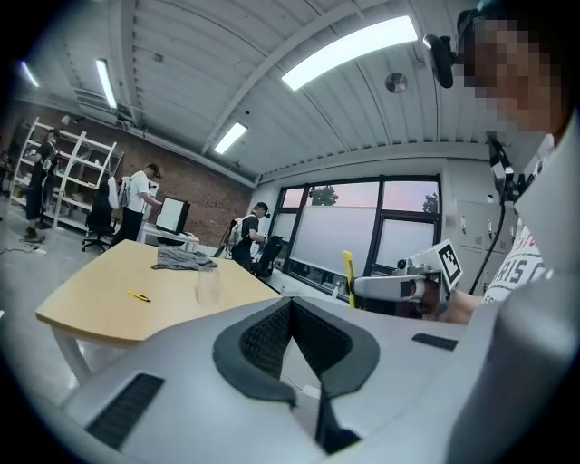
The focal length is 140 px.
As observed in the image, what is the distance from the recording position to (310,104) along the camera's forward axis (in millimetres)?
1501

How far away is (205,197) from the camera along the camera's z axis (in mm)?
3576

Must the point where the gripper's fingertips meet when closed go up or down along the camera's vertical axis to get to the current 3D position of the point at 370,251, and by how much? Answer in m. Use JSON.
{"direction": "down", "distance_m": 0.266}

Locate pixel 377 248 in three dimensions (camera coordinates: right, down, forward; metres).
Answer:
(1.400, 0.280, 1.969)

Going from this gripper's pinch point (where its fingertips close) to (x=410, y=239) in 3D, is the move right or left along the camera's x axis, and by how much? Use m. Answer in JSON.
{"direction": "right", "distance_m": 1.813}

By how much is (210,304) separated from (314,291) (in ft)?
7.108

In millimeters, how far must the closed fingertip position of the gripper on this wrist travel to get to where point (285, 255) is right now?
3299

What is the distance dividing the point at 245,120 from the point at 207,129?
107.4 centimetres

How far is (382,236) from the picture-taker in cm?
197.4

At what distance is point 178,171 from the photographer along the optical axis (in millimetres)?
2946

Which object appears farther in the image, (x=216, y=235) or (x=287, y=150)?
(x=216, y=235)

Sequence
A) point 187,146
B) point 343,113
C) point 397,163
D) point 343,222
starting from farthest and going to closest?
1. point 187,146
2. point 343,222
3. point 397,163
4. point 343,113

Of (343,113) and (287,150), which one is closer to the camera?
(343,113)

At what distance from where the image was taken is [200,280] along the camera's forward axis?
0.519 m

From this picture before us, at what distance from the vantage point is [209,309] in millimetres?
464

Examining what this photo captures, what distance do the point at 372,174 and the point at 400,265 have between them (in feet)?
8.799

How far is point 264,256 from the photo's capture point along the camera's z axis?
8.858 feet

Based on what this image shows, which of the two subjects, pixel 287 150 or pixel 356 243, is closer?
pixel 356 243

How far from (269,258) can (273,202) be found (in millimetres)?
1830

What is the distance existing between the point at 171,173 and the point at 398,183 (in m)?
5.171

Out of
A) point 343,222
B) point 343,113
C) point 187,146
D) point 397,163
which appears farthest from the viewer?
point 187,146

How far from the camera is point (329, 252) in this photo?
2.597 m

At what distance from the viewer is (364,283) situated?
15.1 cm

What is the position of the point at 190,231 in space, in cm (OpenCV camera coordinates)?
(-284.1, 0.6, 341.4)

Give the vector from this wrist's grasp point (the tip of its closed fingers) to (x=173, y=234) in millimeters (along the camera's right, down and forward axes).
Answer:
(-1616, -13, 1443)

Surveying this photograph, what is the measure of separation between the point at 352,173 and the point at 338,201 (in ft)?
2.084

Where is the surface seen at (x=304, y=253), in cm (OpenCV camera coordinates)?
(32.8, 48.8, 299.0)
